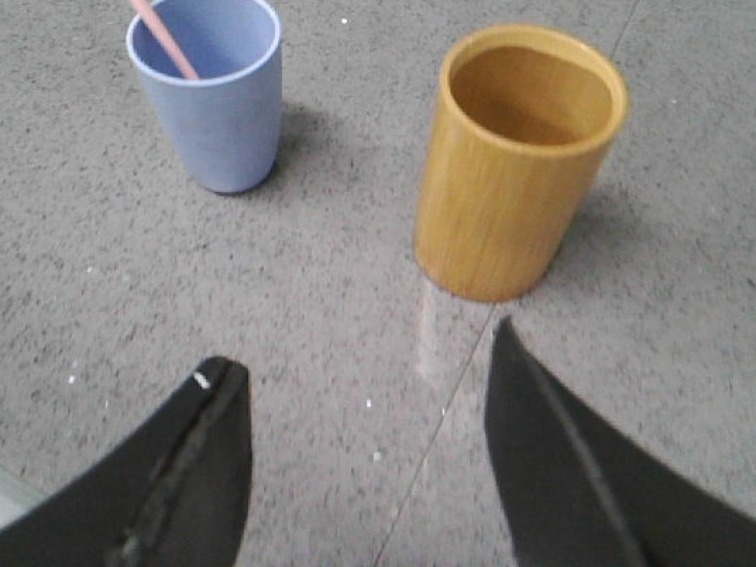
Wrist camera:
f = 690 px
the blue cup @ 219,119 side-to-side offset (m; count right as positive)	-0.07
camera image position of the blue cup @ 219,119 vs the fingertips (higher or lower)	higher
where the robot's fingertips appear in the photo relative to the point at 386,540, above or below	above
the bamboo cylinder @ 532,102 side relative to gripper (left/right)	right
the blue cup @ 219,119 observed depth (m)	0.36
